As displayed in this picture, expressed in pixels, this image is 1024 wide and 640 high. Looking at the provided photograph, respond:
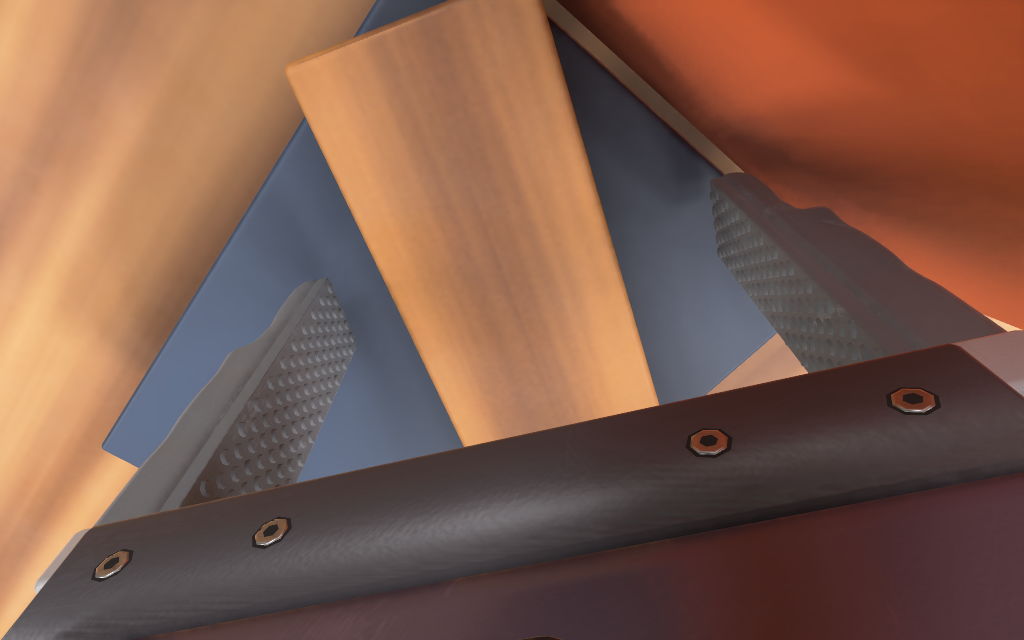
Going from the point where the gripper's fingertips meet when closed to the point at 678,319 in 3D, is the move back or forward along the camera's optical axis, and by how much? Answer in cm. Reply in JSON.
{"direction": "forward", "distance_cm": 2.5}

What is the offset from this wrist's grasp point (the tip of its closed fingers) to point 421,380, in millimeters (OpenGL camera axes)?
(-35, -37, -38)

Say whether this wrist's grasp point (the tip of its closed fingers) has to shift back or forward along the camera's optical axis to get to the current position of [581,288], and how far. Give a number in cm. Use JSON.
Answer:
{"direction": "back", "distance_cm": 1.8}

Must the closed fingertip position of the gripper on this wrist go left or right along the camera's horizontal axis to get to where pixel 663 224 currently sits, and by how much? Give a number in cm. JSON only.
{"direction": "right", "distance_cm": 4.3}

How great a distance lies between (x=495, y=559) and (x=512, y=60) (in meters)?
0.113

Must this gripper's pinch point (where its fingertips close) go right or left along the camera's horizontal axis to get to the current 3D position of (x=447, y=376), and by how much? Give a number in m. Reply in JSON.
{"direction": "left", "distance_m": 0.021}

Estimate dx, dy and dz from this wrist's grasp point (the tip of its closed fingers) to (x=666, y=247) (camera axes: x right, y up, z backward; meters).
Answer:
(0.045, 0.007, -0.013)

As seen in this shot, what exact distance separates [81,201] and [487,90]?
0.186 metres

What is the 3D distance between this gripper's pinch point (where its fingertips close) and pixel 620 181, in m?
0.039

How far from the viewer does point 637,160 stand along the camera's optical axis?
18.6cm

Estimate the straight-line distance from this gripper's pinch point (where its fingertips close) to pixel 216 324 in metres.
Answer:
0.108

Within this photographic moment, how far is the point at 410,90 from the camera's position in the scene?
144 mm

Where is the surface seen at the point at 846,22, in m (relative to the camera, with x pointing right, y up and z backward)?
(0.044, 0.039, -0.083)

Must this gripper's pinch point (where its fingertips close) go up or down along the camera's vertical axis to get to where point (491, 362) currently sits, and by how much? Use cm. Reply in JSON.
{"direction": "down", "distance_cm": 2.7}

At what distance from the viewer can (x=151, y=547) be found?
0.077 m

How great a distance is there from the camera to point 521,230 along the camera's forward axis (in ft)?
0.523

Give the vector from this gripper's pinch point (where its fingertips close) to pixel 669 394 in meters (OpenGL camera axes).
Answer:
(0.053, -0.042, -0.039)

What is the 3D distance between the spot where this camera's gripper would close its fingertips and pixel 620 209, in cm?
3.6

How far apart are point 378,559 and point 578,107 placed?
5.72 inches

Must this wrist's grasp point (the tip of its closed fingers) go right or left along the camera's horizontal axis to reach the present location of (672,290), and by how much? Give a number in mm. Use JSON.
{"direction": "right", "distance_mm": 49}
